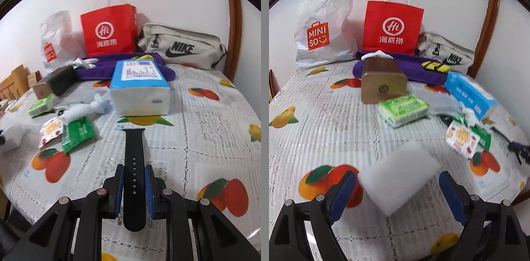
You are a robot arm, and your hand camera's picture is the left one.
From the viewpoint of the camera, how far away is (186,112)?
203 millimetres

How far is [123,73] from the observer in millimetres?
201

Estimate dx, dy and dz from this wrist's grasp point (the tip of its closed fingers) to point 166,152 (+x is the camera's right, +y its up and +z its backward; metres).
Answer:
(0.040, 0.015, -0.021)

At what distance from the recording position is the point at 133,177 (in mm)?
113

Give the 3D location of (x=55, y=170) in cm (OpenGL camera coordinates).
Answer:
(-10.3, -5.3, -14.1)

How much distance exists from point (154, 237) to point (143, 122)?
0.158m

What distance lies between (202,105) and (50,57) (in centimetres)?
64.5

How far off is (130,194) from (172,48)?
49.1 cm

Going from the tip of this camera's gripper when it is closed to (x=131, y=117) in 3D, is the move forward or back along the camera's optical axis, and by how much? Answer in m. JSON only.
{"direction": "forward", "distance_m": 0.076}

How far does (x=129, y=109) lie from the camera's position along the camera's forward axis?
19.9 cm

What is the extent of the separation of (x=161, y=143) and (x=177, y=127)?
41 mm

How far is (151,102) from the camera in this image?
0.186 metres

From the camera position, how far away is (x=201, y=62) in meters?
0.381

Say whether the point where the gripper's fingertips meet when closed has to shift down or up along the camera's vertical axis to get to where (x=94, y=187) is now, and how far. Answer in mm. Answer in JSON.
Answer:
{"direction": "down", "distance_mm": 20}

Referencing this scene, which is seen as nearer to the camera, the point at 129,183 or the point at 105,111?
the point at 129,183

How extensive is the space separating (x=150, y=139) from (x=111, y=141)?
0.176 ft

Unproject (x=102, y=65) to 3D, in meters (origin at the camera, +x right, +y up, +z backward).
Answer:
(-0.113, 0.254, -0.431)

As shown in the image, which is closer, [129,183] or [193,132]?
[129,183]

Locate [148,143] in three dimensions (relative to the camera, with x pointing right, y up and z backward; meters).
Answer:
(0.023, -0.017, -0.162)

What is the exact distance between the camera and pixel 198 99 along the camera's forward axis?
23.4cm

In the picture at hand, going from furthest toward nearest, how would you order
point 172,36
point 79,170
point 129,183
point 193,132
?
1. point 172,36
2. point 193,132
3. point 79,170
4. point 129,183

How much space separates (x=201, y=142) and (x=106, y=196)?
5.71 inches

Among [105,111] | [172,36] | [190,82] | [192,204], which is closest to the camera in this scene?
[192,204]

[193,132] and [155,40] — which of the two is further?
[155,40]

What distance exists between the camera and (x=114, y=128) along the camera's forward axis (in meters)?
0.188

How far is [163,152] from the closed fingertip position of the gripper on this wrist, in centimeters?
4.4

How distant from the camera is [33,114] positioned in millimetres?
233
